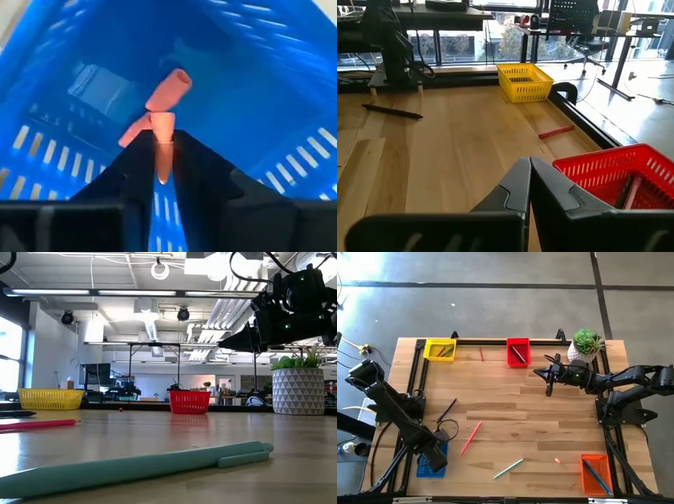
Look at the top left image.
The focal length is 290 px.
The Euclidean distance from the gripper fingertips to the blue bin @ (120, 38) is 0.048 m.
